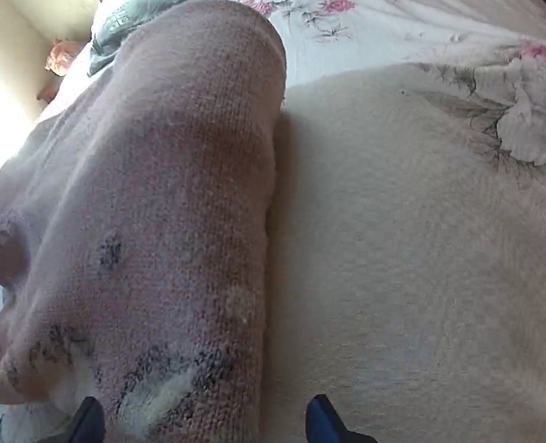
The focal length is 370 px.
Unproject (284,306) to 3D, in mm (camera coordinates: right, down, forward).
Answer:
(5, 37, 159)

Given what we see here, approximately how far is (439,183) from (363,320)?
0.098 m

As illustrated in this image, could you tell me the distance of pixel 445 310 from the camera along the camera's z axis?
14.5 centimetres

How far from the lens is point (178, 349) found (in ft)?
0.374

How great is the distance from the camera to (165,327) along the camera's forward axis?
119 millimetres

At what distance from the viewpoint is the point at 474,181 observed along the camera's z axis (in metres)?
0.200

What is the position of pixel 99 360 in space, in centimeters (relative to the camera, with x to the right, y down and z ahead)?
(-7.1, 5.5, 12.8)

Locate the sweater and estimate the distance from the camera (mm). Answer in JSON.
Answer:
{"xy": [169, 233], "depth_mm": 125}

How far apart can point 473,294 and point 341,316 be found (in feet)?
0.214

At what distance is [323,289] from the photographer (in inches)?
6.28

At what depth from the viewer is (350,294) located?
0.510 ft

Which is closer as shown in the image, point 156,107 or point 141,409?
point 141,409

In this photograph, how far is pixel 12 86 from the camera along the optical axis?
147.7 centimetres

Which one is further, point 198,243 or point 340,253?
point 340,253

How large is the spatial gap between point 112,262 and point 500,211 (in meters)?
0.208

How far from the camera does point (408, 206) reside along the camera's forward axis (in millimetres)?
183

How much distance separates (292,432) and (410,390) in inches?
1.98

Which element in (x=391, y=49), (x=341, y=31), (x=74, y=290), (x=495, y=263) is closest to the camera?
(x=74, y=290)
